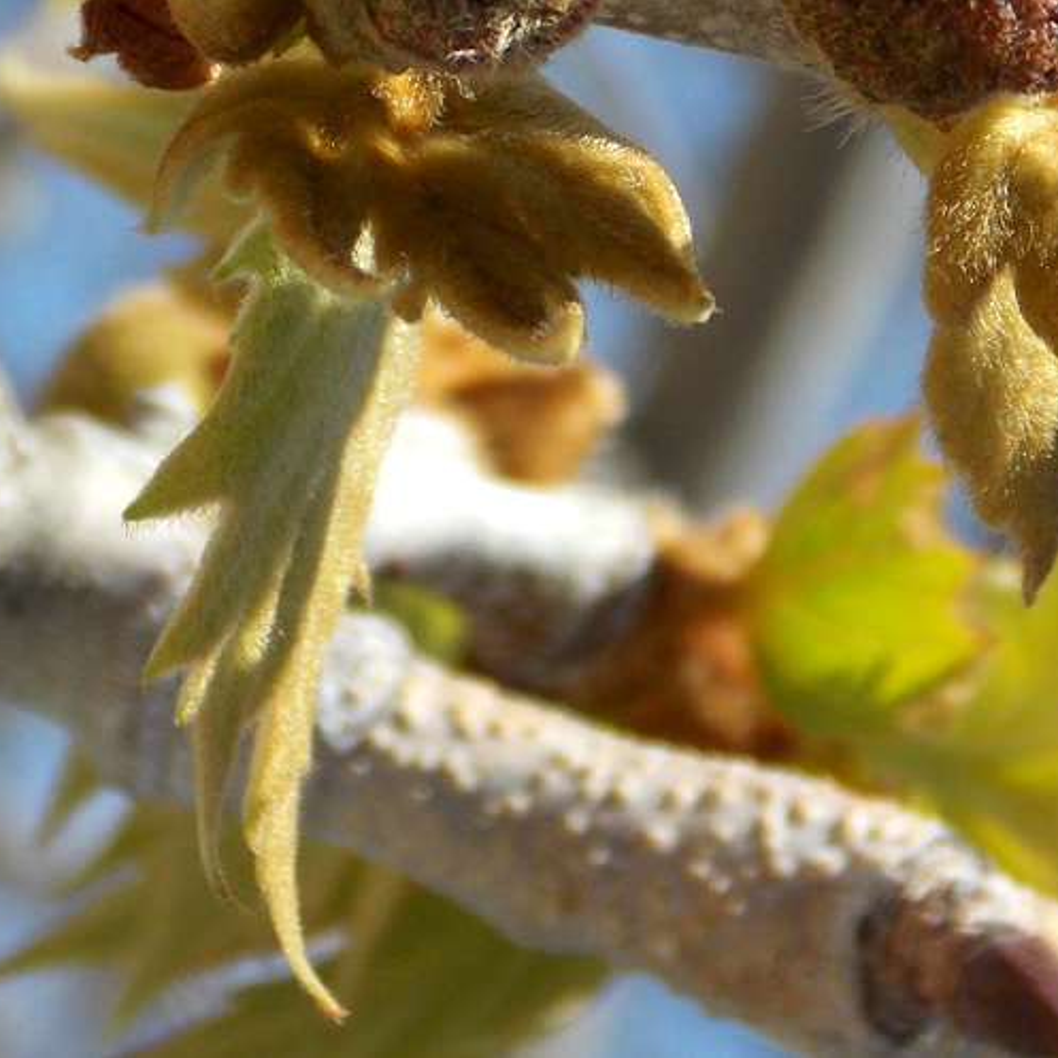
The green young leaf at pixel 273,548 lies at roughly 3.5 inches from the camera.
